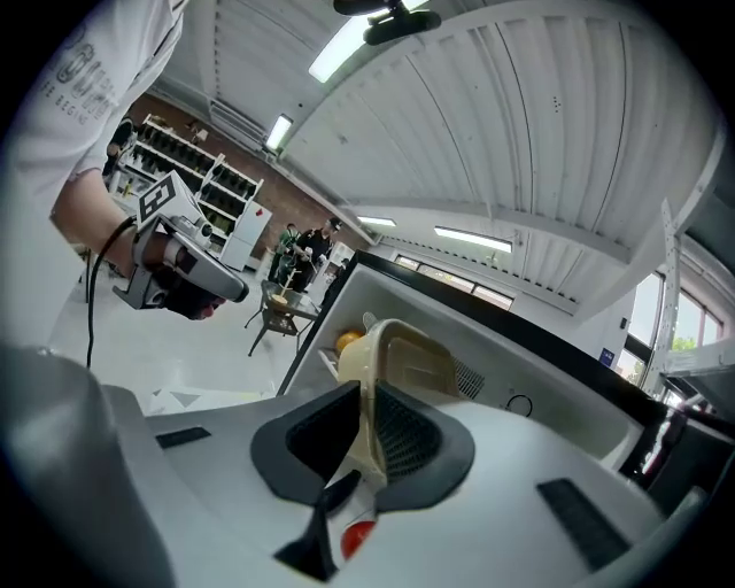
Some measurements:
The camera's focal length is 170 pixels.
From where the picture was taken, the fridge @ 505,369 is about 247 mm away.
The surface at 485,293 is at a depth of 3393 mm.
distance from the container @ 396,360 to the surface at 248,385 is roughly 1634 mm
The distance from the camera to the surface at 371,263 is 250 mm.
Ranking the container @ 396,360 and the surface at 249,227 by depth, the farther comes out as the surface at 249,227.
